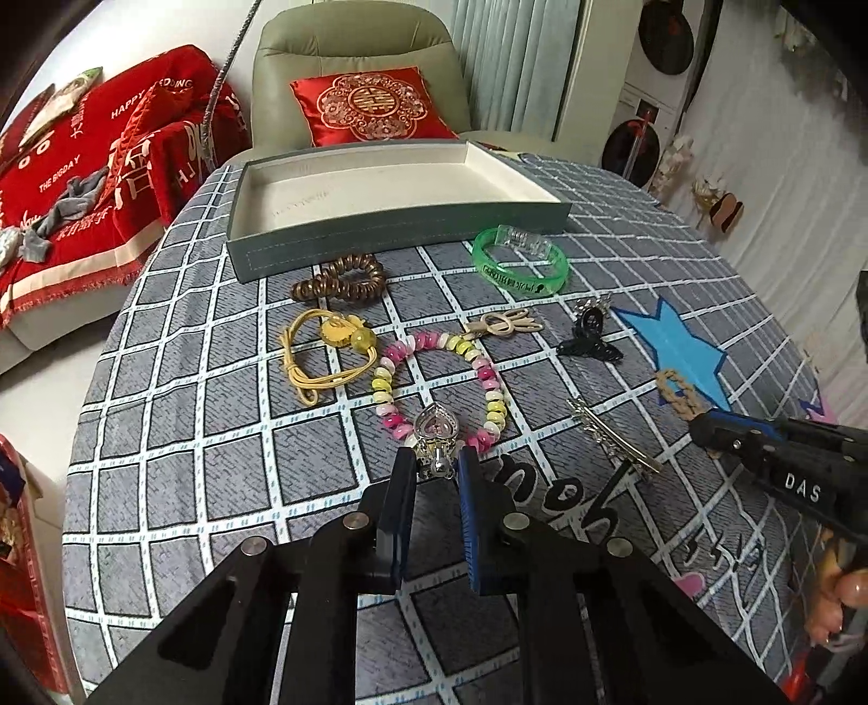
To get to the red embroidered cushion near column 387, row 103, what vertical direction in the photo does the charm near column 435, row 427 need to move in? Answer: up
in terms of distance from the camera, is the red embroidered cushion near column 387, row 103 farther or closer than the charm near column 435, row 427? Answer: farther
